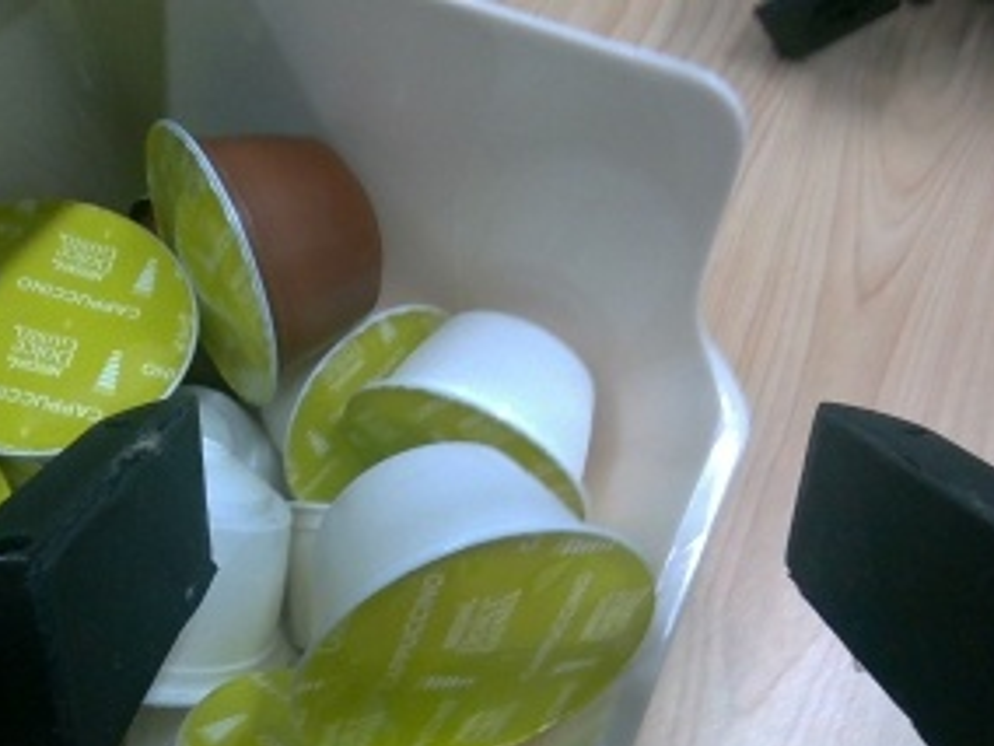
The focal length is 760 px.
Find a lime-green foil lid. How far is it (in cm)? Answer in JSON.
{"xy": [456, 604], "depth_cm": 9.7}
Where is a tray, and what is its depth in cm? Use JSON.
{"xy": [530, 159], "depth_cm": 13.5}
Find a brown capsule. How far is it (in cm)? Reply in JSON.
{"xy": [295, 236], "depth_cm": 12.6}
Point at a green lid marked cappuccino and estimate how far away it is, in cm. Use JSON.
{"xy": [33, 323], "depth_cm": 13.6}
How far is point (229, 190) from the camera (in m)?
0.121
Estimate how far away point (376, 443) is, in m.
0.150
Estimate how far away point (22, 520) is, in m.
0.068
